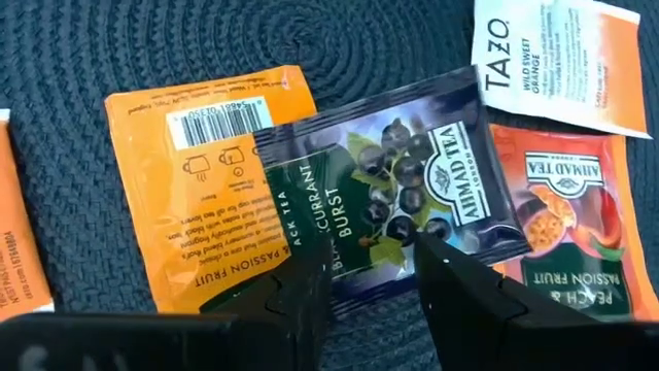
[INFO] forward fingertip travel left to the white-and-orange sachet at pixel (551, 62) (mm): 58
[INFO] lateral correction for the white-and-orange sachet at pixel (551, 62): right
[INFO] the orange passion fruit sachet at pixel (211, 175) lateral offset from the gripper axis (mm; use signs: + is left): 51
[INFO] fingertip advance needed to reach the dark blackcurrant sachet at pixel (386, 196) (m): 0.015
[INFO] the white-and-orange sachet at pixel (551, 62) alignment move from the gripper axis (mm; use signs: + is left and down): [-85, -58]
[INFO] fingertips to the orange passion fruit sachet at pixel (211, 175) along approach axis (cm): 1.0
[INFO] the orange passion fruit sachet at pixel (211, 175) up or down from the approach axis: up
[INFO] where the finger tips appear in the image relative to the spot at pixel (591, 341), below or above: above
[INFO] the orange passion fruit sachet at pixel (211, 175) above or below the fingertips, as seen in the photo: above
